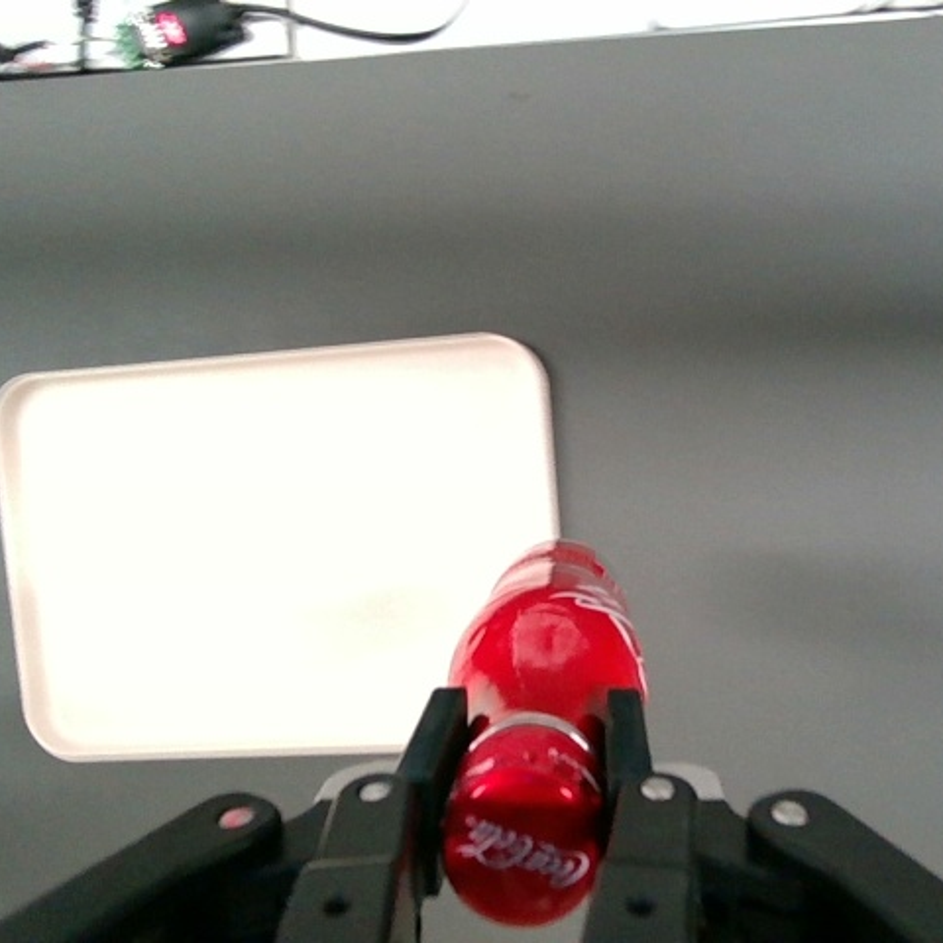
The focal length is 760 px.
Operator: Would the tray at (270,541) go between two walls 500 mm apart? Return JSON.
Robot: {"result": true}
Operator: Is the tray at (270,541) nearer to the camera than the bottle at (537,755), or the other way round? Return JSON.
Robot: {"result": "bottle"}
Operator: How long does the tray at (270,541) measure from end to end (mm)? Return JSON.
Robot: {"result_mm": 368}
